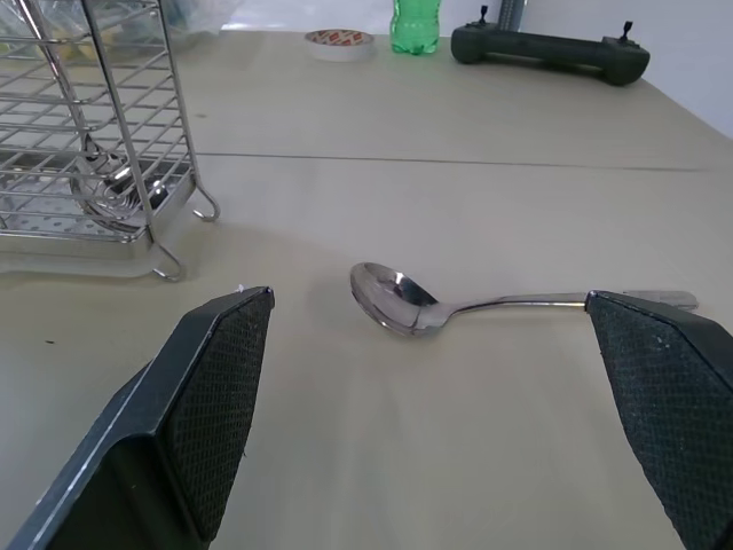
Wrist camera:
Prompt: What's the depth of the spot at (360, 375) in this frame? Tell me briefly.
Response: I'd say 7.4 in.

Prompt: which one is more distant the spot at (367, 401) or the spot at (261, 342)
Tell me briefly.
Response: The farther one is the spot at (367, 401).

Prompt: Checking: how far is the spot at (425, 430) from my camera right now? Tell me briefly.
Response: I'd estimate 6.7 in.

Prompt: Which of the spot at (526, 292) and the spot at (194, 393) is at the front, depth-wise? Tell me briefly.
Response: The spot at (194, 393), it seems.

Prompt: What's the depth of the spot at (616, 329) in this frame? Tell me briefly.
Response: The camera is 3.5 in from the spot at (616, 329).

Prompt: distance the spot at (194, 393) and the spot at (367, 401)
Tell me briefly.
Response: Looks like 4.8 in.

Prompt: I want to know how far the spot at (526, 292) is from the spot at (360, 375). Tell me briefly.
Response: 4.0 in or so.

